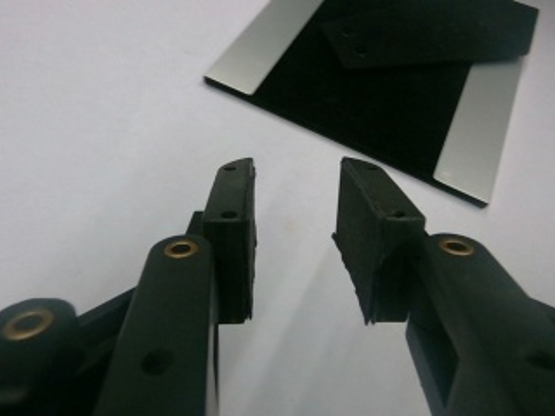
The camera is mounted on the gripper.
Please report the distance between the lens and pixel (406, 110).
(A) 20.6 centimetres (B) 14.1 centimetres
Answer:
(A) 20.6 centimetres
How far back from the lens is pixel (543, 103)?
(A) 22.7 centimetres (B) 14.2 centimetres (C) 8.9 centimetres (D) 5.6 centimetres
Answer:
(A) 22.7 centimetres
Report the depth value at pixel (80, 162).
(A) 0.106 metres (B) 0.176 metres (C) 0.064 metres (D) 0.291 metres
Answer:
(B) 0.176 metres
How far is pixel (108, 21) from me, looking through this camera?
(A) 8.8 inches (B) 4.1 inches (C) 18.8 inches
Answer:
(A) 8.8 inches
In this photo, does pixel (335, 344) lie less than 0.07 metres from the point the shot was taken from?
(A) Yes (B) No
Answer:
(B) No
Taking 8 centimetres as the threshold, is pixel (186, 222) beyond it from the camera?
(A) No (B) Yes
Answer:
(B) Yes
